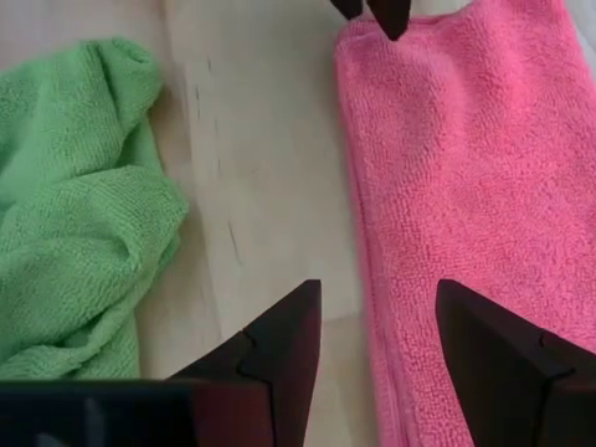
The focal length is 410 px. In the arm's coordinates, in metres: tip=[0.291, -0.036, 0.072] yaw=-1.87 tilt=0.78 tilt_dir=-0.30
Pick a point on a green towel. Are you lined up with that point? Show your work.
Green towel: pixel (54, 198)
Going straight down, the gripper lands at: (372, 338)
Offset right in the picture ≈ -0.134 m
Offset up in the picture ≈ 0.052 m
Picture right, in the arm's axes = (cos(yaw), sin(yaw)) = (cos(-1.87), sin(-1.87)) = (-0.295, -0.956)
Picture up, in the arm's axes = (-sin(yaw), cos(yaw)) = (0.956, -0.295)
Move = offset right * picture right + offset up * picture up = -0.134 * (-0.295, -0.956) + 0.052 * (0.956, -0.295) = (0.089, 0.113) m
New position = tip + move = (0.291, -0.036) + (0.089, 0.113) = (0.380, 0.077) m
Distance to move = sqrt(0.089^2 + 0.113^2) = 0.144 m
Lined up (within 0.02 m)? 0.144 >= 0.02, so no
